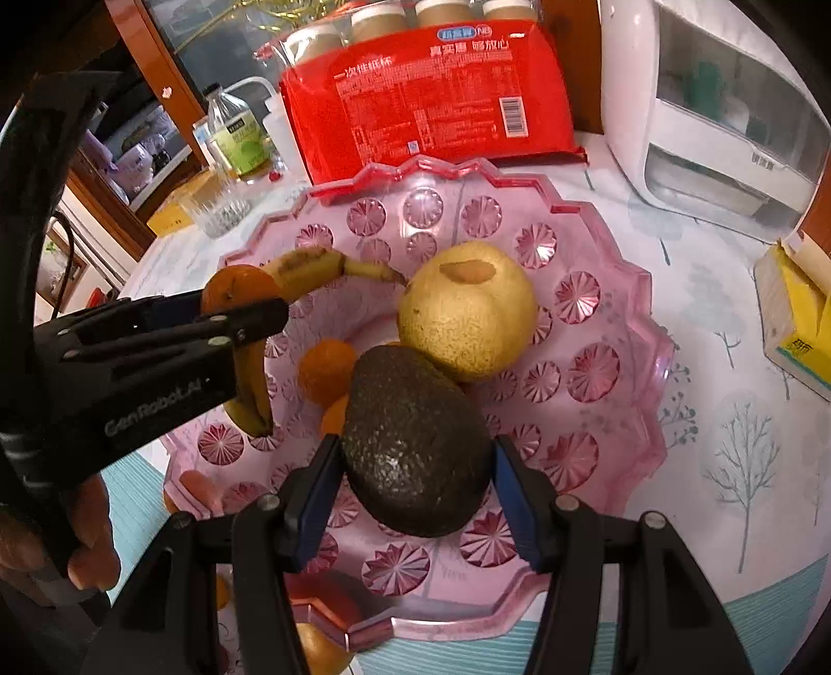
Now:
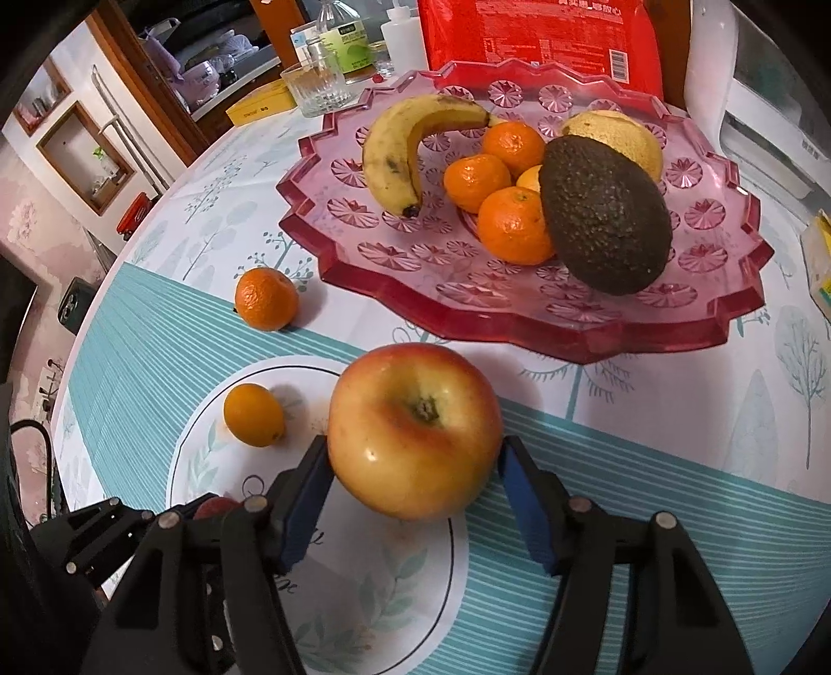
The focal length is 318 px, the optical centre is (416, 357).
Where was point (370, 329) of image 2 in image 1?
hidden
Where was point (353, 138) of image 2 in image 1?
hidden
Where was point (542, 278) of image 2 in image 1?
hidden
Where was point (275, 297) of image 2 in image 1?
hidden
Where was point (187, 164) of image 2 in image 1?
[134, 256]
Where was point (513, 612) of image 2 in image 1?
out of view
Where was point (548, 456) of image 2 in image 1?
hidden
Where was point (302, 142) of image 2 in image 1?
hidden
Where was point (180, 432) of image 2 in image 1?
hidden
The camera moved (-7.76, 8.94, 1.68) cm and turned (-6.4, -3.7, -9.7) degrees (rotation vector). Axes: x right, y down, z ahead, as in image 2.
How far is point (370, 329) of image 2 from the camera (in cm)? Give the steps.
In image 1: hidden, so can't triangulate
Depth ≈ 17.4 cm
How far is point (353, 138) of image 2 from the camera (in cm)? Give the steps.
In image 1: hidden, so can't triangulate
Depth ≈ 17.3 cm
